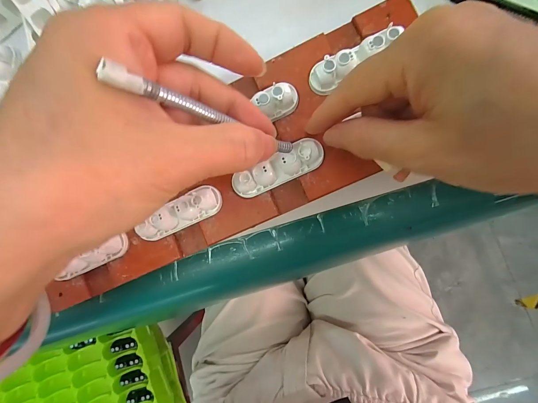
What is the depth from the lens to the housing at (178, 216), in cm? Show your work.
Opposite edges: (137, 235), (220, 193)
Actual size parallel to the image plane ≈ 6.2 cm
Size in pixels = √((220 − 137)² + (235 − 193)²) = 93 px
Focal length ≈ 270 px
Depth = focal length × actual size / size in pixels = 270 × 6.2 / 93 = 18.0 cm
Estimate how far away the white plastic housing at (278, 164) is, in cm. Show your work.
Opposite edges: (233, 189), (323, 147)
Actual size parallel to the image plane ≈ 6.3 cm
Size in pixels = √((323 − 233)² + (189 − 147)²) = 99 px
Depth = focal length × actual size / size in pixels = 270 × 6.3 / 99 = 17.2 cm
